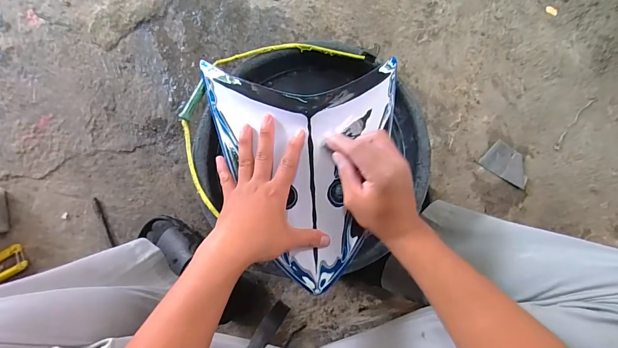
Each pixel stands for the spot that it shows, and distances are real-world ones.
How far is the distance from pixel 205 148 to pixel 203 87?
86 millimetres

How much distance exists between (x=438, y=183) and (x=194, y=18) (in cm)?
67.1

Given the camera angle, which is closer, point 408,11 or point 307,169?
point 307,169

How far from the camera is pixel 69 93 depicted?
2.335 feet

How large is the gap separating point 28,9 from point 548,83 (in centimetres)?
120.2

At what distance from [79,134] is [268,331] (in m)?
0.59

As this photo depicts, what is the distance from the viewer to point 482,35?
75.8cm

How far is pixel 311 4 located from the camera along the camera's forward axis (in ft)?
2.48

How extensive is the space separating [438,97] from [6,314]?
0.78m

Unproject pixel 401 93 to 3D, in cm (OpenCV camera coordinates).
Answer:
(13.4, -11.8, 47.3)

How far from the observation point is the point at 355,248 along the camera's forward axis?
43.2 centimetres

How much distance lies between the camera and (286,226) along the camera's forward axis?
1.223ft

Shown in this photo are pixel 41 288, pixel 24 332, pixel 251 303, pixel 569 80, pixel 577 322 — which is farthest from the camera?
pixel 569 80

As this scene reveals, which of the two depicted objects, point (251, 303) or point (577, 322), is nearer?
point (577, 322)

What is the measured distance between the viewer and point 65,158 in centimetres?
69.2

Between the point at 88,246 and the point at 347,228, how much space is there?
567 millimetres

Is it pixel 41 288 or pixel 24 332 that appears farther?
pixel 41 288

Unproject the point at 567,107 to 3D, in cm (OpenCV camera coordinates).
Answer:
(58.8, -15.0, 73.8)

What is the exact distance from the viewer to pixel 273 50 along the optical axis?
1.522 ft

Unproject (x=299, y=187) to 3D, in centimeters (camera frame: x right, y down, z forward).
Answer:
(-1.2, 1.8, 41.3)

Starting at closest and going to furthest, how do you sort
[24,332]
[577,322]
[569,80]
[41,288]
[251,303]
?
[24,332]
[577,322]
[41,288]
[251,303]
[569,80]

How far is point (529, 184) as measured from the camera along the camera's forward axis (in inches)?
28.71

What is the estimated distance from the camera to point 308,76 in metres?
0.51
